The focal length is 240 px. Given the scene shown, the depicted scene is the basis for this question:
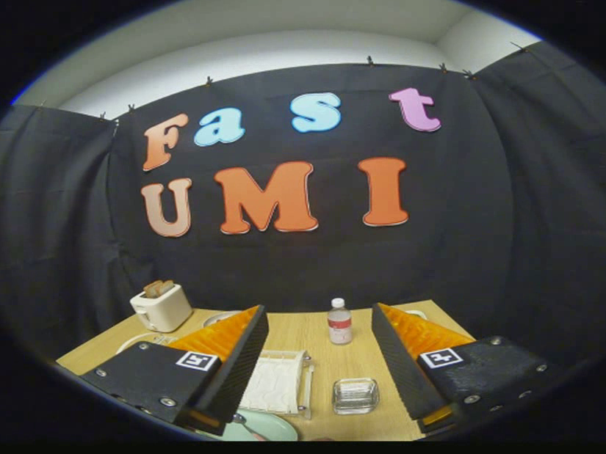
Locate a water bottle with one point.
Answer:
[339, 321]

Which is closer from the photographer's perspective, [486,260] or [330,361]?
[330,361]

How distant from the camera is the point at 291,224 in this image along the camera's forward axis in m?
0.763

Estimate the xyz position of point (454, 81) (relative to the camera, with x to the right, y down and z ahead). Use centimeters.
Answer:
(56.9, -64.0, 61.0)

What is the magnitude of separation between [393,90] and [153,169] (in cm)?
95.9

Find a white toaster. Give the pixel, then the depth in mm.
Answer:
[161, 306], 613 mm

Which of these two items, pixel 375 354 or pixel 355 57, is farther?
pixel 355 57

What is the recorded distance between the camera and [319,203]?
29.15 inches

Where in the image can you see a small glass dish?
(355,395)

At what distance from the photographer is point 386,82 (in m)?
0.652

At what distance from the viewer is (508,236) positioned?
659 millimetres

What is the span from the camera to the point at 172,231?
0.840 m

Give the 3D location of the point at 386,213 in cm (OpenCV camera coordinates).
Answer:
(26.1, -5.0, 71.9)

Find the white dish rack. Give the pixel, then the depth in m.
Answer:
(276, 382), 0.436 m

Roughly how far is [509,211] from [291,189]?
2.665ft

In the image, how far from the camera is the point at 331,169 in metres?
0.720

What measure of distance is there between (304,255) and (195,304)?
0.519 metres

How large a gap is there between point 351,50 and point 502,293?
1.275 meters

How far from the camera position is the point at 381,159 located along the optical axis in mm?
694

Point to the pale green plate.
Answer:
(269,428)

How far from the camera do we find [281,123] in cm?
72.0
